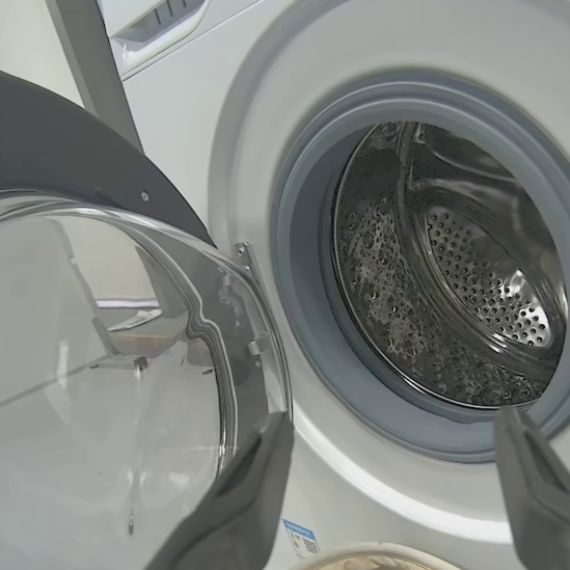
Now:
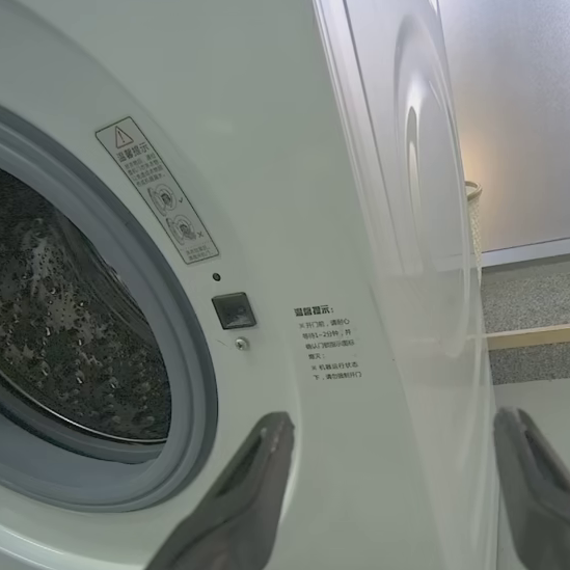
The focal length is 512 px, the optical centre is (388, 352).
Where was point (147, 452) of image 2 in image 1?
[473, 415]
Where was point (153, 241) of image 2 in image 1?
out of view
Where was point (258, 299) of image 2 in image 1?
out of view
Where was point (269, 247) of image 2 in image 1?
out of view
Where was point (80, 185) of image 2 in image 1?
[555, 168]
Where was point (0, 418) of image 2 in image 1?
[362, 359]
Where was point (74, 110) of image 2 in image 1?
out of view
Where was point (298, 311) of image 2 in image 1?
out of view
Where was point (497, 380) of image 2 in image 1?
out of view
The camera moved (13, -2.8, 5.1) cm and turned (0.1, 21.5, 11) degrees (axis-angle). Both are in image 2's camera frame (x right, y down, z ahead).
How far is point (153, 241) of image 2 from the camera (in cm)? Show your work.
Same point in image 1: out of view, so can't triangulate
Depth ≈ 29.9 cm
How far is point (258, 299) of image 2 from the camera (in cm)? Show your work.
Same point in image 1: out of view, so can't triangulate
Depth ≈ 30.0 cm
